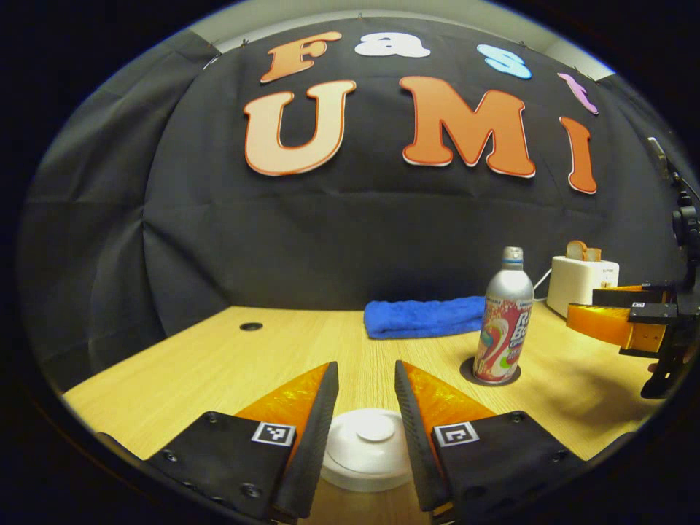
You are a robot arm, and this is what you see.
- depth of the spot at pixel (549, 305): 47.6 cm
- Euclidean the spot at pixel (179, 338)–the spot at pixel (222, 362): 17.4 cm
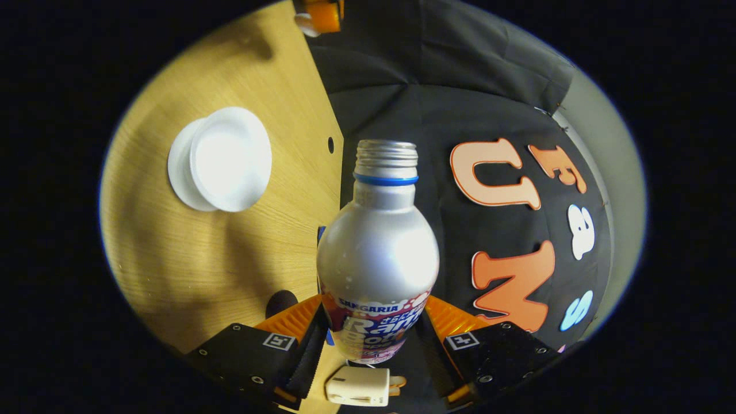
- depth of the spot at pixel (433, 85): 63.3 cm
- Euclidean the spot at pixel (443, 242)–the spot at pixel (433, 85): 79.0 cm
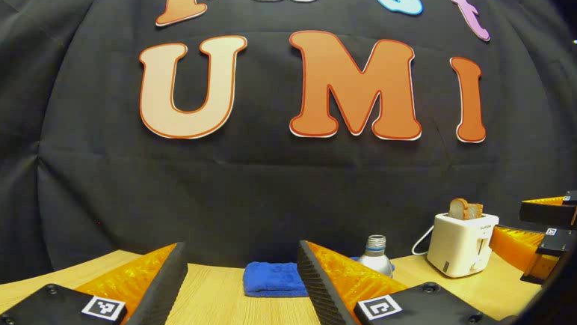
- depth of the spot at pixel (114, 215): 53.2 cm
- Euclidean the spot at pixel (96, 87)–the spot at pixel (199, 153): 43.2 cm
